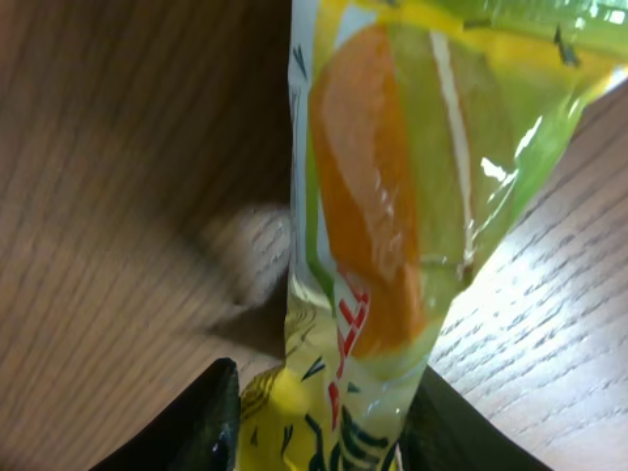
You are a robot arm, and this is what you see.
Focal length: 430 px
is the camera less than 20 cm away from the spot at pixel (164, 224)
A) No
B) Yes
B)
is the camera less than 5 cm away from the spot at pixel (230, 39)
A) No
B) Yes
A)
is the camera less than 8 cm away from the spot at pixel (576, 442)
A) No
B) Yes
A)
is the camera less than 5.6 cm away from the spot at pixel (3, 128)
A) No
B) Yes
A)
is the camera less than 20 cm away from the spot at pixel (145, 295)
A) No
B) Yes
B)
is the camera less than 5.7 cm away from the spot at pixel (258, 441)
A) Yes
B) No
B)
